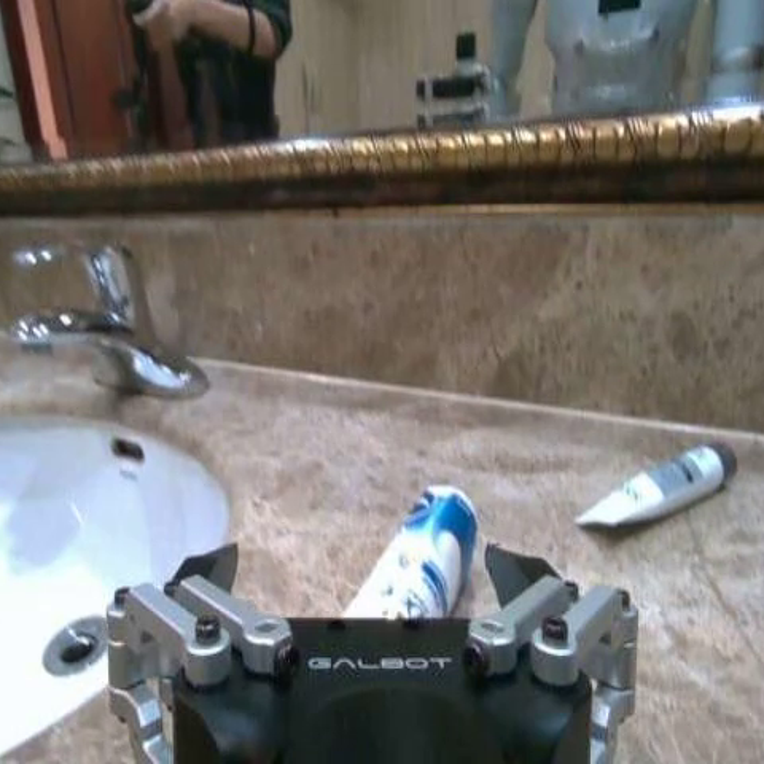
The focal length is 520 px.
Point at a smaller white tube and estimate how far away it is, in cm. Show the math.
Pixel: (658, 486)
Opposite edges: (584, 526), (731, 456)
Span in the image = sqrt((731 - 584)^2 + (526 - 456)^2) = 163 px
Actual span: about 10.8 cm
Distance from the camera = focal length * actual span / span in the image = 520 * 10.8 / 163 = 34.5 cm
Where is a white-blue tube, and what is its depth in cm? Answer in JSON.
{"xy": [424, 549], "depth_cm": 25.3}
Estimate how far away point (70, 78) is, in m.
2.134
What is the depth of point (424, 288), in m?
0.472
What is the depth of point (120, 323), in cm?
51.2
